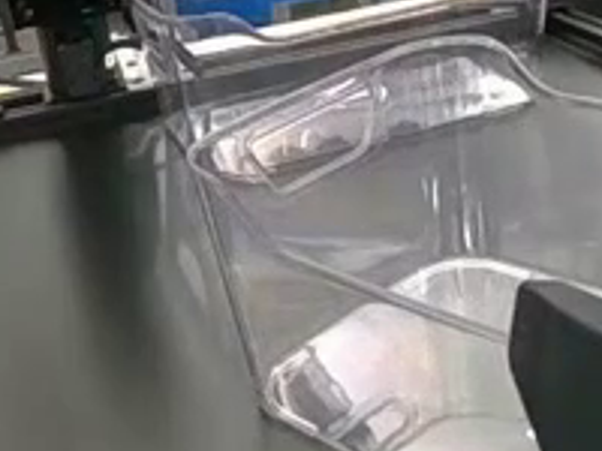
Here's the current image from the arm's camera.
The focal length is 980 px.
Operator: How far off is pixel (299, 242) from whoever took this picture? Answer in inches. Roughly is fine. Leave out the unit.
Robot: 20
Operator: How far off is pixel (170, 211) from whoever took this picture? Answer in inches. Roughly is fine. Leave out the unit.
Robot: 22
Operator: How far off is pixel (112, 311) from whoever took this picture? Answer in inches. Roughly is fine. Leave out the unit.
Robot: 18
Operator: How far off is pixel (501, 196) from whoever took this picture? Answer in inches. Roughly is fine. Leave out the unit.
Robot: 21
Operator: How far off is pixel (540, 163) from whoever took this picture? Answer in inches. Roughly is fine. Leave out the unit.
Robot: 22
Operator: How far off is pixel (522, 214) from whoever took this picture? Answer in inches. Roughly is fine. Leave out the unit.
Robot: 20
